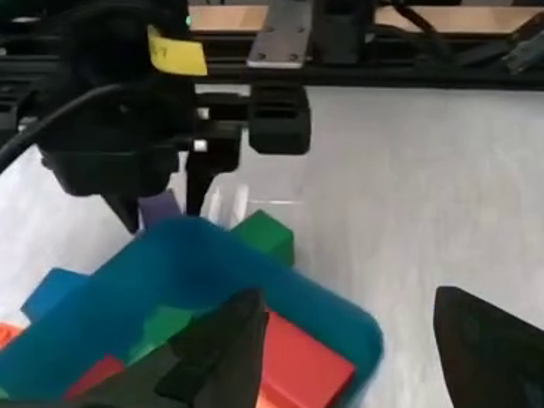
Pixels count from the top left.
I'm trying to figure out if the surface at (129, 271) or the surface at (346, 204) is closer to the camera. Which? surface at (129, 271)
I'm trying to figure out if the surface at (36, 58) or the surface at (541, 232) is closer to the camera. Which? surface at (541, 232)
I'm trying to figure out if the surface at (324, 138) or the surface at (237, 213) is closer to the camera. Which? surface at (237, 213)
